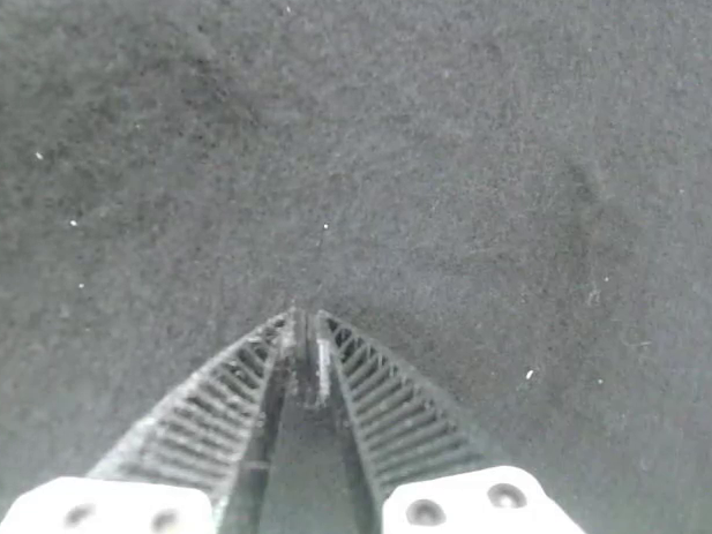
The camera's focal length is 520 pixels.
The range from the camera to the surface at x=170, y=43 is 132 mm.
The actual distance between the surface at x=458, y=430 and the surface at x=636, y=201 is close to 106 mm.
In camera coordinates, the surface at x=278, y=159 has a depth of 136 mm.
A string stretched from the surface at x=244, y=50 to the surface at x=170, y=43 would measure 18 mm.
The additional distance from the camera to the surface at x=636, y=201, beyond the surface at x=458, y=430, is 70 mm.
The surface at x=267, y=210 appears at a camera distance of 134 mm.
Looking through the camera, the surface at x=602, y=389 is about 151 mm away.
